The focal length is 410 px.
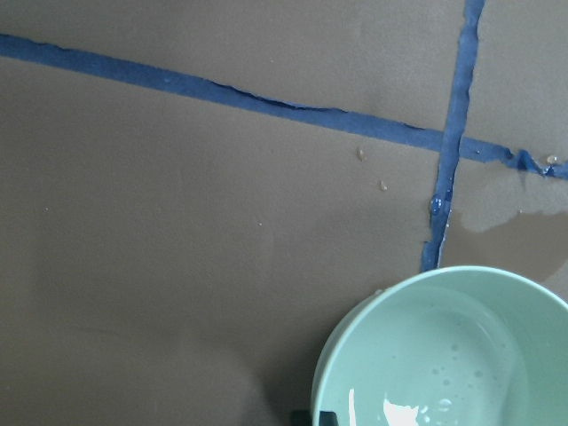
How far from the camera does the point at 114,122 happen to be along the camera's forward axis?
0.599 feet

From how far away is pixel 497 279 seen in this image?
0.552ft

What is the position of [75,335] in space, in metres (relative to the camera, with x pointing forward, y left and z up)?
(0.178, 0.090, -0.052)

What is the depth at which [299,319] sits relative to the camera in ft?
0.61

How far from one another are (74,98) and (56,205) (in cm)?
4.8

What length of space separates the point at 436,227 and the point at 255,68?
112mm

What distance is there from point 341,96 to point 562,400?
167mm

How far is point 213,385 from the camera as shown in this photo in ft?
0.60

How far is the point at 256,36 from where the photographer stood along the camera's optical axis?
0.19m

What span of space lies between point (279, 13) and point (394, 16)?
5.5 centimetres

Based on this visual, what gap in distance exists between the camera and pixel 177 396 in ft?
0.59

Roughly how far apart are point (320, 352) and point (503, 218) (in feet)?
0.35

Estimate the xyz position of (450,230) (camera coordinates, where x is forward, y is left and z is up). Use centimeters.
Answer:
(19.4, -7.8, -0.7)

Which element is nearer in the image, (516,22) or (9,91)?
(9,91)

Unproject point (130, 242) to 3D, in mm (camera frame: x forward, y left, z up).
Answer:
(181, 67, -12)

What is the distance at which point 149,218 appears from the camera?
0.18m

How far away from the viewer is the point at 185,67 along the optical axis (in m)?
0.19

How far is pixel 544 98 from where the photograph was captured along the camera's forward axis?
0.20 m
